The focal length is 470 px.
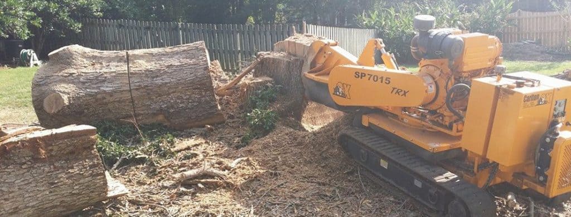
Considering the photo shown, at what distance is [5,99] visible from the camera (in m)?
9.68

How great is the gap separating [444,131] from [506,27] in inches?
674

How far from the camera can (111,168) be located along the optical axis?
5.82 meters

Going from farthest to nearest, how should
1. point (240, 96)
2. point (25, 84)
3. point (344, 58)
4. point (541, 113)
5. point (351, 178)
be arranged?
point (25, 84)
point (240, 96)
point (344, 58)
point (351, 178)
point (541, 113)

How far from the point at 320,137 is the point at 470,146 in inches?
91.9

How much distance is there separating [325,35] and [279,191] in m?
8.59

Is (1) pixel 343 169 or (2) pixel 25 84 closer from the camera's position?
(1) pixel 343 169

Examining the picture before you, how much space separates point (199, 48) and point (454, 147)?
424 centimetres

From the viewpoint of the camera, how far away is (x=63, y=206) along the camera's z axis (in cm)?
463

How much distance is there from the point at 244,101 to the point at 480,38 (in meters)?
4.10

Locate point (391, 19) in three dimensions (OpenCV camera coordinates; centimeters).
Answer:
(406, -340, 1803)

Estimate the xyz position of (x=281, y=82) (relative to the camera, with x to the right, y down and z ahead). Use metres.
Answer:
(-0.06, -0.45, 8.03)

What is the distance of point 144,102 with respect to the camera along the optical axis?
6.86 metres

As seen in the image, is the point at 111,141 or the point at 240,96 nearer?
the point at 111,141

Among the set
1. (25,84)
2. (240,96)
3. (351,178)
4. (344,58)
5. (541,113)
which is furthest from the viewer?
(25,84)

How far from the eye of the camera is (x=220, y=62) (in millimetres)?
13102

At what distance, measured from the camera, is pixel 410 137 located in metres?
5.04

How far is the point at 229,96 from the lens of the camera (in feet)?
26.5

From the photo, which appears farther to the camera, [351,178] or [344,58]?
[344,58]

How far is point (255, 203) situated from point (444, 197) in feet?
6.30

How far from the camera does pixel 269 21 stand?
2036 cm

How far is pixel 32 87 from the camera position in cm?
662

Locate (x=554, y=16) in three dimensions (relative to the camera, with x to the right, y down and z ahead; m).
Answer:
(10.55, -3.62, 18.50)
